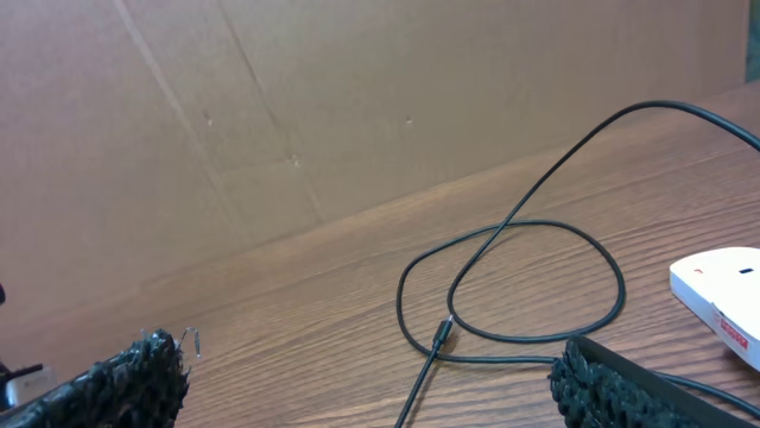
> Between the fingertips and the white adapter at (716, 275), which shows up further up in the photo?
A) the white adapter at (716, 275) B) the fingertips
A
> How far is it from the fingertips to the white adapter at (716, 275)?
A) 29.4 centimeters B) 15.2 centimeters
A
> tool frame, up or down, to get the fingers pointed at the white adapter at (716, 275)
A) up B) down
B
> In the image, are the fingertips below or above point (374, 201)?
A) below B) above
A
